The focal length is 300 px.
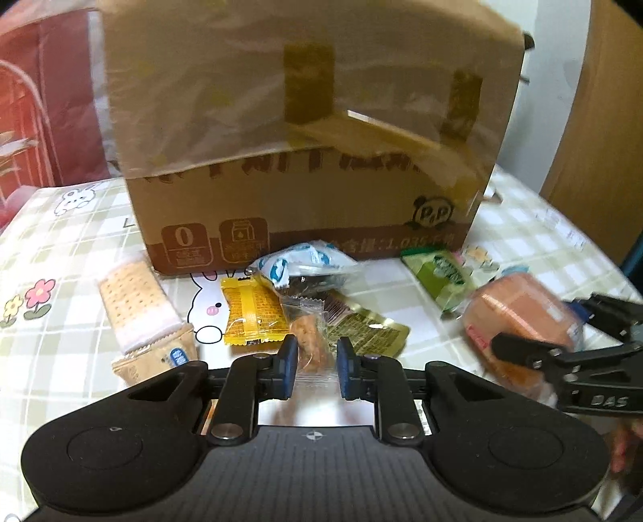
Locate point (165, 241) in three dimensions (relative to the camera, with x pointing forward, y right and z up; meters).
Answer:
(0.205, -0.112, 0.023)

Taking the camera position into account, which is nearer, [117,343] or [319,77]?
[319,77]

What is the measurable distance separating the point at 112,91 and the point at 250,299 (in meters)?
0.167

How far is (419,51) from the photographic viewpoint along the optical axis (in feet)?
0.461

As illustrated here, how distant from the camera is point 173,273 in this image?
0.228 m

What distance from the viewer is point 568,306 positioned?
17.3cm

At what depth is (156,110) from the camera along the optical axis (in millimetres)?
138

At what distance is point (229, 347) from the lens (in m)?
0.193

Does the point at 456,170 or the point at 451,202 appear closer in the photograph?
the point at 456,170

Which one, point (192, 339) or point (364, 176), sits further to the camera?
point (364, 176)

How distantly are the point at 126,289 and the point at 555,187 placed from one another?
29.63 inches

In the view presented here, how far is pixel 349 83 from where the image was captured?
5.99 inches

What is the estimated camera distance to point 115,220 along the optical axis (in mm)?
287

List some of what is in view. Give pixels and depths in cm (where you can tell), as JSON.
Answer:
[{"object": "checked tablecloth", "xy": [60, 257], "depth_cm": 23.8}, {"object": "small clear-wrapped snack", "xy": [308, 343]}, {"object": "cardboard box", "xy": [306, 161], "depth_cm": 18.6}, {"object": "gold foil packet", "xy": [362, 331], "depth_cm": 19.9}]

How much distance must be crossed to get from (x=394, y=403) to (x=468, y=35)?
21.5 cm

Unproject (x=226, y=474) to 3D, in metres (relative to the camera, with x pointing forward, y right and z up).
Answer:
(0.046, -0.017, -0.039)

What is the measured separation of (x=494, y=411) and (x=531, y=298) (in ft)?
0.524

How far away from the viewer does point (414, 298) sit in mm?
236
